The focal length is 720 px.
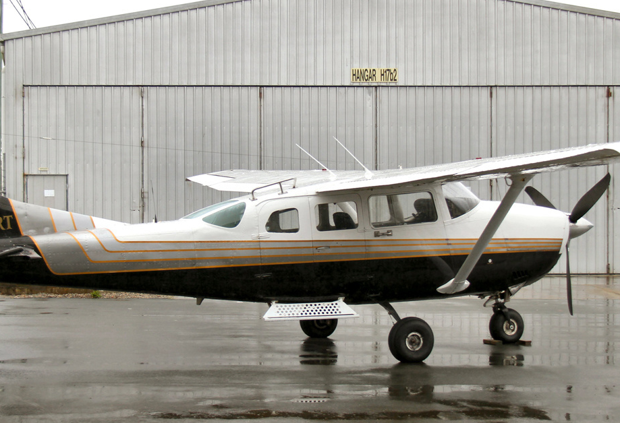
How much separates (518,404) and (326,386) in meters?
2.03

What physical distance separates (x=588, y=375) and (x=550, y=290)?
35.8 ft

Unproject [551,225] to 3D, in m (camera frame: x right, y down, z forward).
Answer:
(3.46, 0.20, 10.47)

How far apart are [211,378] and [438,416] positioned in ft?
9.19

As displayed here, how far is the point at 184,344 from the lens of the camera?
10627 mm

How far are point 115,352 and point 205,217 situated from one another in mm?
2354

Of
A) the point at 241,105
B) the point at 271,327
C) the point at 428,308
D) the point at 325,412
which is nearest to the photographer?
the point at 325,412

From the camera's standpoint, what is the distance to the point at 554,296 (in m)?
17.5

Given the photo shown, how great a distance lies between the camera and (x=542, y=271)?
34.3ft

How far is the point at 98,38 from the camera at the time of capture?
70.0 ft

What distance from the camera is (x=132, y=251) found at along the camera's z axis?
8.90 metres

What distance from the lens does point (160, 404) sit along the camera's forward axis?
23.3 feet

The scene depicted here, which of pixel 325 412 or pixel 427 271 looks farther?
pixel 427 271

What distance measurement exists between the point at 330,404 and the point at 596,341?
5695mm

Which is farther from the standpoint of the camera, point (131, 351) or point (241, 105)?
point (241, 105)

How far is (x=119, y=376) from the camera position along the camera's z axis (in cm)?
835

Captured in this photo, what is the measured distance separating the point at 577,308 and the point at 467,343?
5272 millimetres

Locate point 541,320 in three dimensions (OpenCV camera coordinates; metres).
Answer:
(4.22, 2.00, 13.28)

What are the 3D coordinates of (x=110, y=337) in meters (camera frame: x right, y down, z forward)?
(-3.14, 1.99, 11.18)

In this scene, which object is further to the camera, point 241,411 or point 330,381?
point 330,381

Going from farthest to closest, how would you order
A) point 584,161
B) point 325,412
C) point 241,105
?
point 241,105 → point 584,161 → point 325,412

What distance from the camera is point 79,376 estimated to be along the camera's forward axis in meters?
8.35

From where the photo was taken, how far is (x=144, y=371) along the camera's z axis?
8.68 meters
